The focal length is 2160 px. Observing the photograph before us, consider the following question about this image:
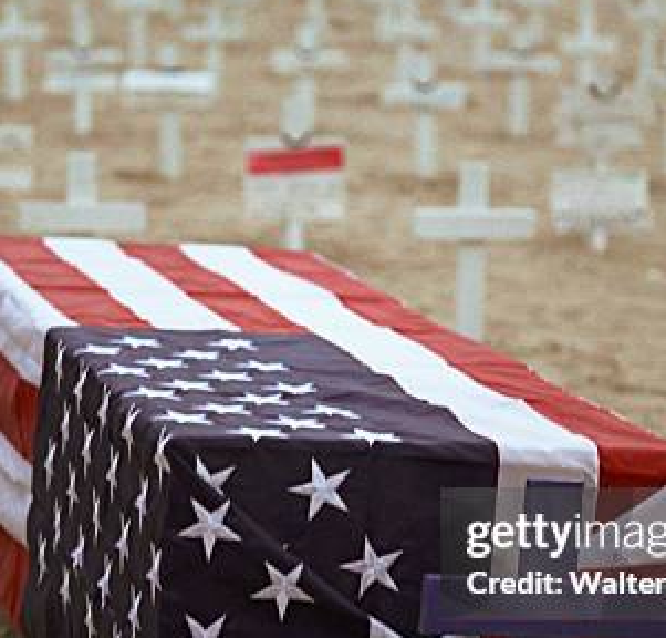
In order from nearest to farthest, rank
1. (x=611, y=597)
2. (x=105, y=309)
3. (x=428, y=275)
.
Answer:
1. (x=611, y=597)
2. (x=105, y=309)
3. (x=428, y=275)

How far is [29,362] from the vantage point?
5494 millimetres

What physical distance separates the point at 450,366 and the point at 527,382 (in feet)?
0.66

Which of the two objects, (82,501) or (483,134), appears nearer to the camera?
(82,501)

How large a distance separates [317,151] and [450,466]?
5.50 metres

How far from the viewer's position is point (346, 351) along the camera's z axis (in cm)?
525

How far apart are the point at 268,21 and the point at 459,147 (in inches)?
334

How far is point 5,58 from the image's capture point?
65.4 ft

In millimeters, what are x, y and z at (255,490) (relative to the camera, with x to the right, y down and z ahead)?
(-148, 327, 4129)

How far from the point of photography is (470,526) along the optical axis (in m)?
4.17

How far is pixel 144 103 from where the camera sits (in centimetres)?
1479

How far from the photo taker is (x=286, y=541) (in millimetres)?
4141

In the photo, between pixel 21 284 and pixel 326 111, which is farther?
pixel 326 111

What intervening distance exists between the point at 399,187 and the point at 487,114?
4.61 meters

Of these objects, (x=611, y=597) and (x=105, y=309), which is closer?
(x=611, y=597)

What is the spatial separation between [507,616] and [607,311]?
279 inches

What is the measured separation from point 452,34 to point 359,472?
67.9 feet

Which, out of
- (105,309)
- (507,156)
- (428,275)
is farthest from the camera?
(507,156)

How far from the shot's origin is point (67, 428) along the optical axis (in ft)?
16.4

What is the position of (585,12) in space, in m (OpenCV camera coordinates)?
(2.94, -3.57, 25.27)

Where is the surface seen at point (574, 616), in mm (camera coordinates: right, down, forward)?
(446, 551, 4003)

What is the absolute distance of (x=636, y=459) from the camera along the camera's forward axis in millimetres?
4271

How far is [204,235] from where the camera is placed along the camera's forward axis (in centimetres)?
1260
